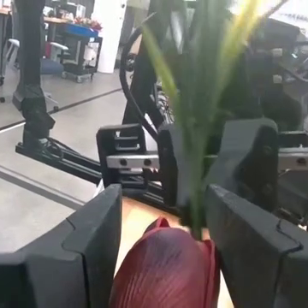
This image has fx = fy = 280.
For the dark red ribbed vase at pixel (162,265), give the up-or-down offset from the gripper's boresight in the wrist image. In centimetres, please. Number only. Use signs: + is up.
-0.8
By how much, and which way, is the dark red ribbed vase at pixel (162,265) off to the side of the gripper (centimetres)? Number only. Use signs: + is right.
-0.4
